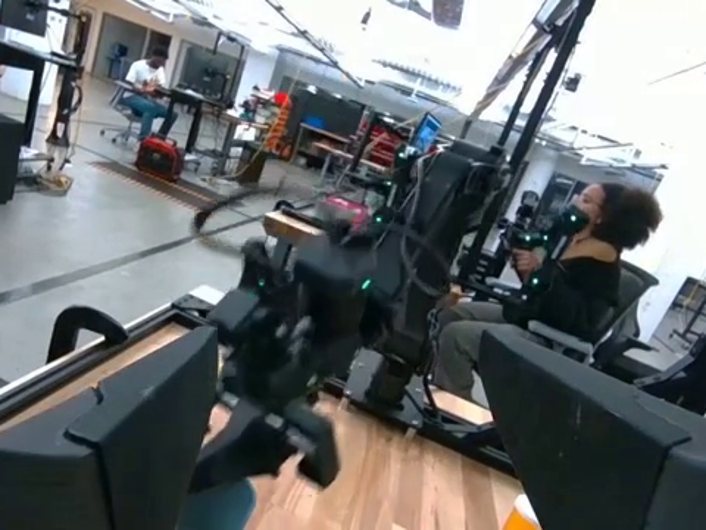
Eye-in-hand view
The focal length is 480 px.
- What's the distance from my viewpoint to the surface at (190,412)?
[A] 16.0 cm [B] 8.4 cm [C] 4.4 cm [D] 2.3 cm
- B
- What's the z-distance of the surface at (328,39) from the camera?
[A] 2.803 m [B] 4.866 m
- B
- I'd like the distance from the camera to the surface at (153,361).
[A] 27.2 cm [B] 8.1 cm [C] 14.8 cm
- B
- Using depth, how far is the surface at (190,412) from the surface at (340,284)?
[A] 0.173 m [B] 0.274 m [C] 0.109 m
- B
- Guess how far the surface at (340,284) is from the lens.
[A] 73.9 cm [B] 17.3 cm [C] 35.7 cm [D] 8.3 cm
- C
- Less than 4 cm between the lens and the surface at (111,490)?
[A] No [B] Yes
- A
